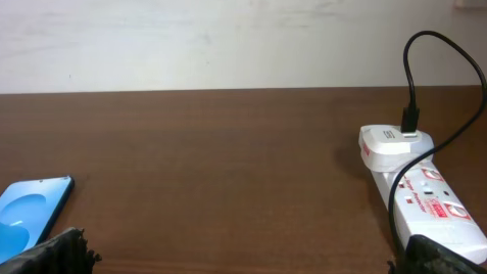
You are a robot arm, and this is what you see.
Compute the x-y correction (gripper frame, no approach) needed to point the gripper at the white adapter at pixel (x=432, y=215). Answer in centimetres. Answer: right by 16.5cm and down by 12.4cm
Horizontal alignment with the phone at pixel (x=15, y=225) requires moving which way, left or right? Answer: left
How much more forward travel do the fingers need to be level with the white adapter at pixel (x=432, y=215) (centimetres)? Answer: 16.6cm
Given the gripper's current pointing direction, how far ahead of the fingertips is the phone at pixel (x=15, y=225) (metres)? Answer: 0.184m
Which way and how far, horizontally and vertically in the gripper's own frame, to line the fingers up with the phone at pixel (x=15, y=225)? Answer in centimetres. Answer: left by 23.3cm and down by 15.5cm
